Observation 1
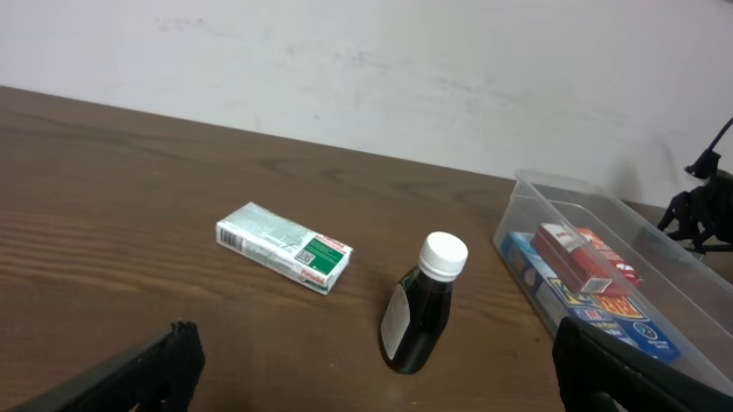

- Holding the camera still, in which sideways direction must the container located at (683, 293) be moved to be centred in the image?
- left
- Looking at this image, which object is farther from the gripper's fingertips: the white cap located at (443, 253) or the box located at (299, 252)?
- the box
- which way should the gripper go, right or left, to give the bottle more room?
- left
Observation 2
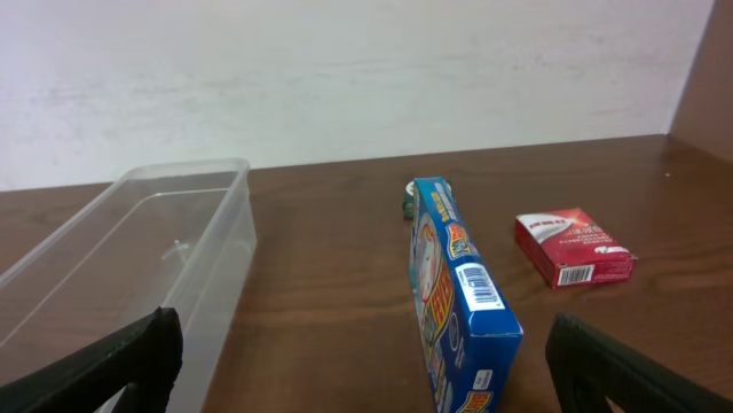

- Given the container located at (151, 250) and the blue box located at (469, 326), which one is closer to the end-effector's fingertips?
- the blue box
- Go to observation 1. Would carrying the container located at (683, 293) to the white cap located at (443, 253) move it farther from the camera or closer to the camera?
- closer
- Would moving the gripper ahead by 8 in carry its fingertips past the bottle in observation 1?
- yes
